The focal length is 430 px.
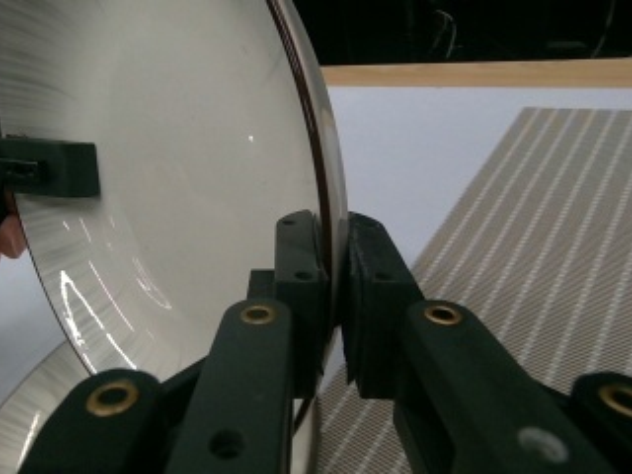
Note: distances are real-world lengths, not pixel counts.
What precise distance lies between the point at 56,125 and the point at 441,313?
18.4 cm

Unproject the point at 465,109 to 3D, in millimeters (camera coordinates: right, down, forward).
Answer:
(132, -113, 388)

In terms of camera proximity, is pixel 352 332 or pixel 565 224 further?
pixel 565 224

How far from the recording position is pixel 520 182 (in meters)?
0.297

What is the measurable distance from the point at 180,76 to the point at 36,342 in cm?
26.3

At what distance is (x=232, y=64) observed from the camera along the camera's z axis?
0.128m

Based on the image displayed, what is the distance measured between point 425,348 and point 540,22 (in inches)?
67.34

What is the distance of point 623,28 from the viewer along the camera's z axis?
1.315 m

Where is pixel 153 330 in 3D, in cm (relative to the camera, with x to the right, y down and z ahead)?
(-6.8, 3.9, 17.6)

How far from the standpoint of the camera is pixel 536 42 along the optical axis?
57.98 inches

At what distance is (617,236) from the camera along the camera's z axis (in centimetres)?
24.2

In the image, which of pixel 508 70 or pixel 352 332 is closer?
pixel 352 332

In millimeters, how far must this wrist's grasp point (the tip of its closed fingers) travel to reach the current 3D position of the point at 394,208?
210

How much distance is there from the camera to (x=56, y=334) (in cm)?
30.9

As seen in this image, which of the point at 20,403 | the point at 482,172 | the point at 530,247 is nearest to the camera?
the point at 20,403

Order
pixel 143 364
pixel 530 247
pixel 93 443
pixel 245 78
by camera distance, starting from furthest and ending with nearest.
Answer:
1. pixel 530 247
2. pixel 143 364
3. pixel 245 78
4. pixel 93 443

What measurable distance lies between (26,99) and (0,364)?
22.3 cm

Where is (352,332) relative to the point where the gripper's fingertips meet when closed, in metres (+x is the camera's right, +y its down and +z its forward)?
(0.005, 0.012, -0.030)

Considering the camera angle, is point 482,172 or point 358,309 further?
point 482,172

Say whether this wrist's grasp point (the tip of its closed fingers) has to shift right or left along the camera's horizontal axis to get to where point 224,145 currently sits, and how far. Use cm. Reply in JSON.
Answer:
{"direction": "left", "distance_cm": 3.4}

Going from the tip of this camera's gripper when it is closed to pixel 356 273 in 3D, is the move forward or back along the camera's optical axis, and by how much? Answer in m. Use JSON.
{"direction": "back", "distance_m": 0.029}

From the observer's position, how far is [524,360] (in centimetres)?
20.4

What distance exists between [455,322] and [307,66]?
0.054m

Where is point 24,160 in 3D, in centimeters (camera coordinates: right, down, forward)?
(-12.0, -3.1, 17.0)

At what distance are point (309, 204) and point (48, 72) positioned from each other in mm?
139

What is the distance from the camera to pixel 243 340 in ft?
0.207

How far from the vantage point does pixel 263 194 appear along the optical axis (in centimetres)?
13.5
